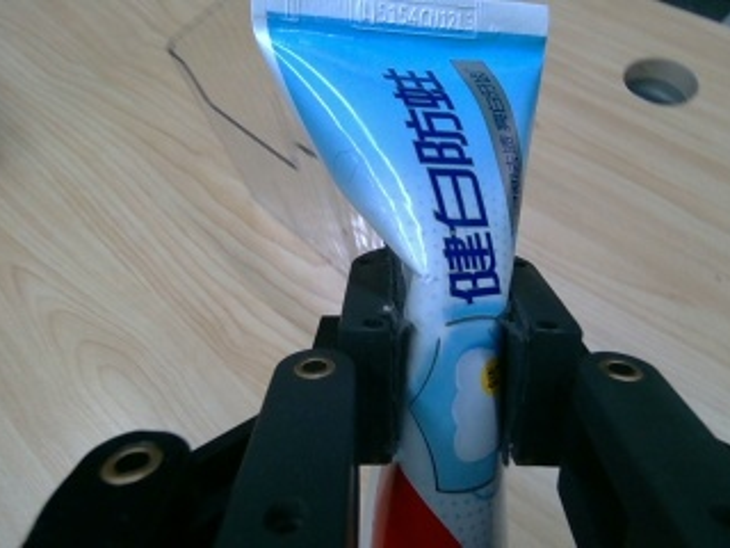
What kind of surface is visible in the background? The background shows a light-coloured surface with a wood-grain pattern.
Does the gap between the lens and the point at (5, 275) exceed 50cm? Write 1 for yes and 0 for no. 0
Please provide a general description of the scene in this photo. A black gripper holds a blue, white and red toothpaste tube with dark blue Chinese characters between its two jaws. Behind it is a light wood-grain surface with a round hole, and a clear, transparent item lies on that surface.
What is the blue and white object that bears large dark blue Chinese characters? A tube of toothpaste
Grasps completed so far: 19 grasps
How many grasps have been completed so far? A total of 19 grasps have been completed so far.
The tube at pixel (434, 206) from the point at (5, 275), distance? It comes to 32.0cm.
